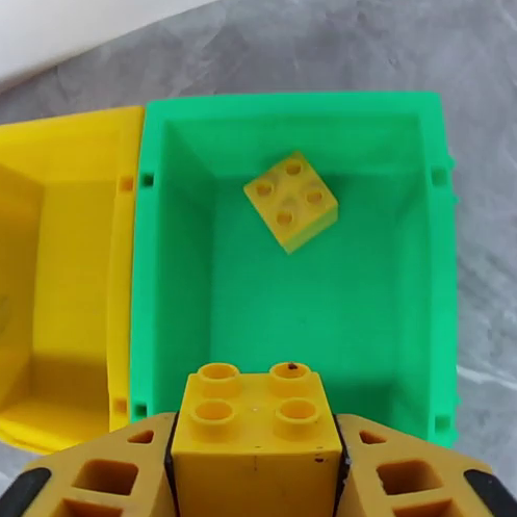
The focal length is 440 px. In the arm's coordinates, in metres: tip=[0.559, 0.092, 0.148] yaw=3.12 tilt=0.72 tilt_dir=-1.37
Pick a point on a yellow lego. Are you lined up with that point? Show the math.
Yellow lego: at (259, 422)
Where the gripper would land if it went straight down: (264, 433)
Gap right in the image ≈ 0.002 m
Gap up in the image ≈ 0.005 m
Image right, in the arm's axes = (cos(yaw), sin(yaw)) = (cos(3.12), sin(3.12)) = (-1.000, 0.022)
Image up, in the arm's axes = (-sin(yaw), cos(yaw)) = (-0.022, -1.000)
Move = gap right · image right + gap up · image up = 0.002 · (-1.000, 0.022) + 0.005 · (-0.022, -1.000) = (-0.002, -0.005) m
Target = tip + move = (0.559, 0.092) + (-0.002, -0.005) = (0.557, 0.087) m
Length of the move = √((-0.002)² + (-0.005)²) = 0.005 m
Lined up (within 0.02 m)? 0.005 < 0.02, so yes
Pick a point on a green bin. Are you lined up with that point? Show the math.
Green bin: at (180, 240)
Where the gripper would land if it went straight down: (264, 433)
Gap right in the image ≈ -0.049 m
Gap up in the image ≈ 0.059 m
Image right, in the arm's axes = (cos(yaw), sin(yaw)) = (cos(3.12), sin(3.12)) = (-1.000, 0.022)
Image up, in the arm's axes = (-sin(yaw), cos(yaw)) = (-0.022, -1.000)
Move = gap right · image right + gap up · image up = -0.049 · (-1.000, 0.022) + 0.059 · (-0.022, -1.000) = (0.048, -0.060) m
Target = tip + move = (0.559, 0.092) + (0.048, -0.060) = (0.607, 0.032) m
Length of the move = √(0.048² + (-0.060)²) = 0.077 m
Lined up (within 0.02 m)? 0.077 ≥ 0.02, so no
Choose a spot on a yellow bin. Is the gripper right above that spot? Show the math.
Yellow bin: at (35, 251)
Where the gripper would land if it went straight down: (264, 433)
Gap right in the image ≈ -0.170 m
Gap up in the image ≈ 0.063 m
Image right, in the arm's axes = (cos(yaw), sin(yaw)) = (cos(3.12), sin(3.12)) = (-1.000, 0.022)
Image up, in the arm's axes = (-sin(yaw), cos(yaw)) = (-0.022, -1.000)
Move = gap right · image right + gap up · image up = -0.170 · (-1.000, 0.022) + 0.063 · (-0.022, -1.000) = (0.169, -0.067) m
Target = tip + move = (0.559, 0.092) + (0.169, -0.067) = (0.728, 0.025) m
Length of the move = √(0.169² + (-0.067)²) = 0.182 m
Lined up (within 0.02 m)? 0.182 ≥ 0.02, so no
